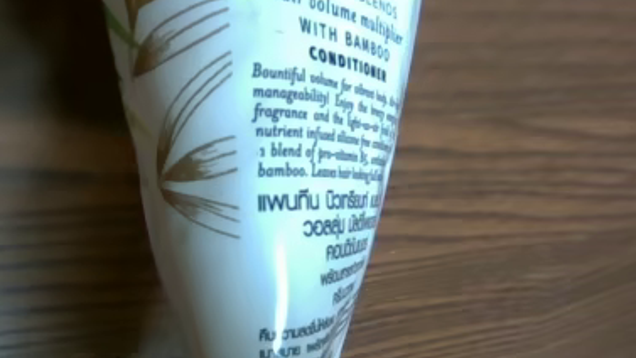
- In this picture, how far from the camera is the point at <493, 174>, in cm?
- The camera is 21.6 cm from the point at <493, 174>.
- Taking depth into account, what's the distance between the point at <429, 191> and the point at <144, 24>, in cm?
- Somewhere around 14.5 cm.
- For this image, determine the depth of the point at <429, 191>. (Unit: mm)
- Estimated at 199 mm.
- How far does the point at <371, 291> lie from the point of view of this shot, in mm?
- It's about 198 mm away.
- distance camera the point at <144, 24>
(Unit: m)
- It's about 0.069 m away.
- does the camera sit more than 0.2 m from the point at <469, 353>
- Yep
